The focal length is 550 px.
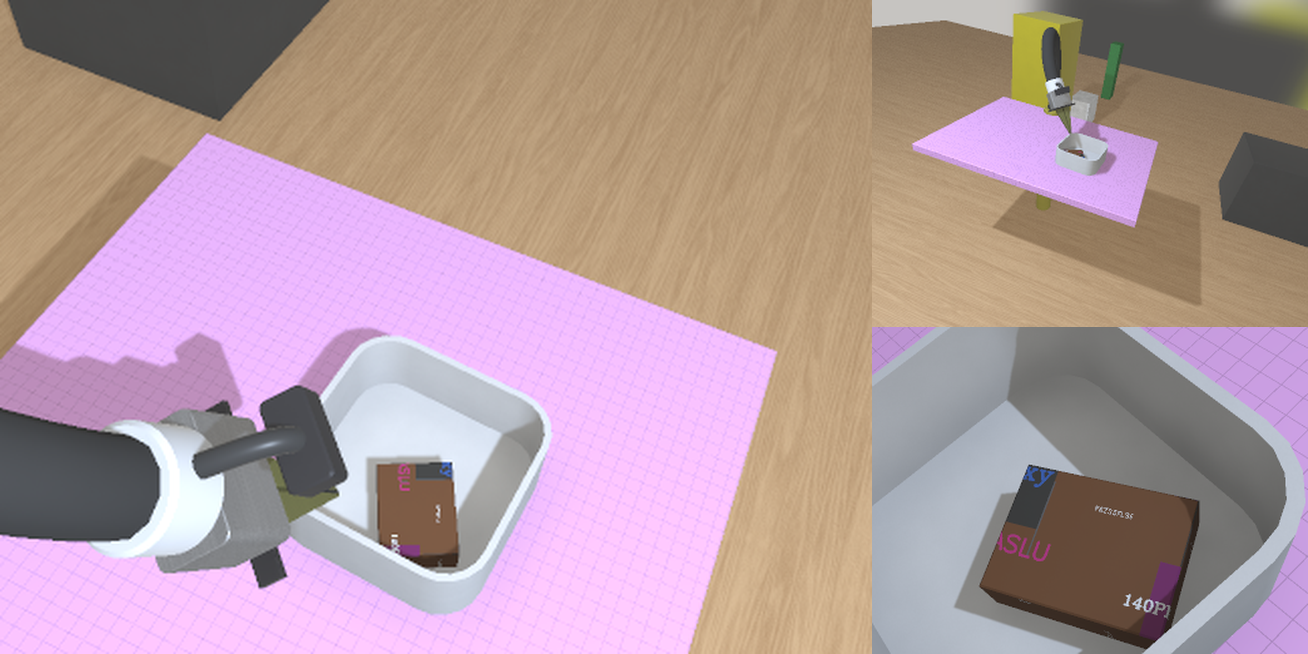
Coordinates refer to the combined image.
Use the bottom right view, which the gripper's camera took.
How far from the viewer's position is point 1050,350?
28.2 centimetres

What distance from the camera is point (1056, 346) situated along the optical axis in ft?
0.915

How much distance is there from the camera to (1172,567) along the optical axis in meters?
0.215

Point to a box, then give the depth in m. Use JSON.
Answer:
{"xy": [1094, 554], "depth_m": 0.222}

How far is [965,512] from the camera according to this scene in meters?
0.270

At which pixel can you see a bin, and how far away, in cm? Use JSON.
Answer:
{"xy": [939, 496], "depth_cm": 27.7}

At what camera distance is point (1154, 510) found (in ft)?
0.743

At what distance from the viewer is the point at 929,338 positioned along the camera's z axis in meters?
0.241

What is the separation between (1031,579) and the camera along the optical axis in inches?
8.71
